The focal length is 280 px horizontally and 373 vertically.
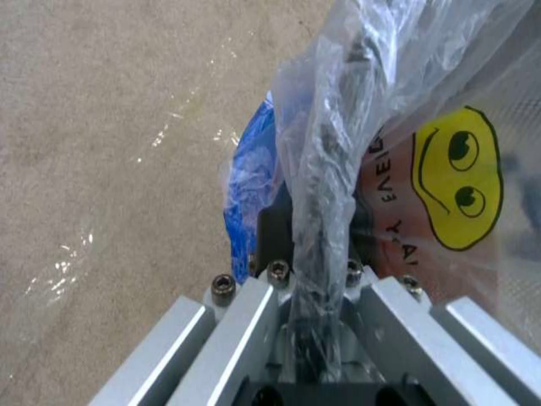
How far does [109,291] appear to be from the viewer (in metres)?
0.338

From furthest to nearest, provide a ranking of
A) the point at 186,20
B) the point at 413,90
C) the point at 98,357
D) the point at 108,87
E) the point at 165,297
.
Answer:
1. the point at 186,20
2. the point at 108,87
3. the point at 165,297
4. the point at 98,357
5. the point at 413,90

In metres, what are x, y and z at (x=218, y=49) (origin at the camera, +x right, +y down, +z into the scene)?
(-0.097, -0.216, 0.524)

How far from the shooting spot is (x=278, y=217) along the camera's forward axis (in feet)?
0.414

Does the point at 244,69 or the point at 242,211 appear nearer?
the point at 242,211

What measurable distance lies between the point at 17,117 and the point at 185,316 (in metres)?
0.436

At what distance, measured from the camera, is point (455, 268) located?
7.78 inches

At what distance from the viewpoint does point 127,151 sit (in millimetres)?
401

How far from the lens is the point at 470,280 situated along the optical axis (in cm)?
19.2

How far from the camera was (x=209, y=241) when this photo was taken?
1.317 ft

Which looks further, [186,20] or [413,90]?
[186,20]

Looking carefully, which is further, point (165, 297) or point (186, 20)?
point (186, 20)

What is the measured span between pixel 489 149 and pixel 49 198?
0.450 meters

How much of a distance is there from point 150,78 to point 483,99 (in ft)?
1.472

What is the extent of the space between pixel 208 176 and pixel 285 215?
1.069 feet

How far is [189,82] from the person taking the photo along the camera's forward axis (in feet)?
1.566

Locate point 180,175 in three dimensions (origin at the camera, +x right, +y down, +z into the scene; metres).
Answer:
(-0.135, -0.030, 0.418)

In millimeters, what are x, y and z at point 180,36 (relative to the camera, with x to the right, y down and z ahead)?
(-162, -226, 503)

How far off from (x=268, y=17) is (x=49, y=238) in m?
0.508

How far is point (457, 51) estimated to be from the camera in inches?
4.30

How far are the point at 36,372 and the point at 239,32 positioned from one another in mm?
511

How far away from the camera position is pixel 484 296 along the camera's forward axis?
0.186 metres

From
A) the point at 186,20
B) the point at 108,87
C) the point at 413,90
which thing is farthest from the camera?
the point at 186,20
